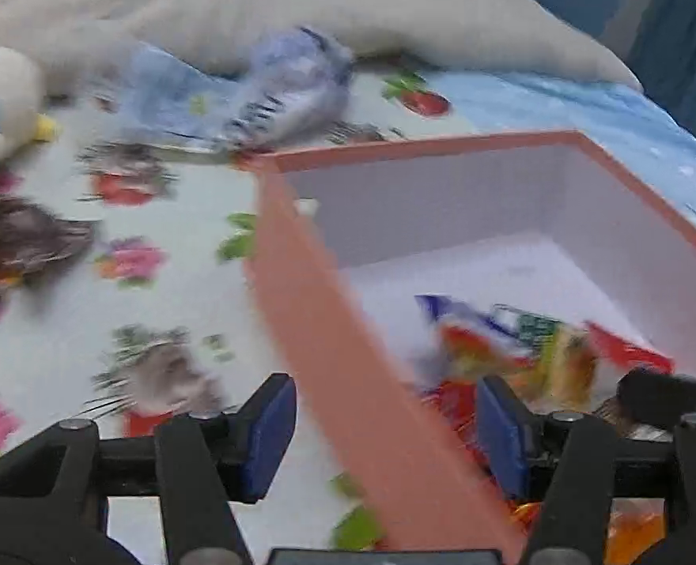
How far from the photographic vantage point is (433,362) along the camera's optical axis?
1.388 feet

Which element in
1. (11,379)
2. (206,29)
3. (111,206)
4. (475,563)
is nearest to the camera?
(475,563)

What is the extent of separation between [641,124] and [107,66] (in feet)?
2.48

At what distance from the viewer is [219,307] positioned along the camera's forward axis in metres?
0.43

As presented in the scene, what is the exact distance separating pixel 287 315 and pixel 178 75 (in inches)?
13.43

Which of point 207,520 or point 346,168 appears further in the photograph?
point 346,168

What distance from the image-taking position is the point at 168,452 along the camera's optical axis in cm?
8.9

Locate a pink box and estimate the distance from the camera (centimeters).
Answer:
[310,340], 34.5 centimeters

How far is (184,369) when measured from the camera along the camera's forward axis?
38.0 cm

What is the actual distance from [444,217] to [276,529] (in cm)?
29.1

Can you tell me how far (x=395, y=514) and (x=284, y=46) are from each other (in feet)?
1.47

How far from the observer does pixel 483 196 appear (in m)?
0.49

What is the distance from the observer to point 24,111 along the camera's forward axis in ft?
1.51

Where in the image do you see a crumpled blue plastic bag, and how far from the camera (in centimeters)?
[247, 95], 53.1 centimeters

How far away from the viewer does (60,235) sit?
0.40m

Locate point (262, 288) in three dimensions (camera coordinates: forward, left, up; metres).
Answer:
(0.412, 0.060, -0.005)

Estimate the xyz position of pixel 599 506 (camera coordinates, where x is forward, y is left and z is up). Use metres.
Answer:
(0.071, -0.033, -0.031)

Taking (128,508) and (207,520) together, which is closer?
(207,520)

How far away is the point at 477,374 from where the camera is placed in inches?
13.41
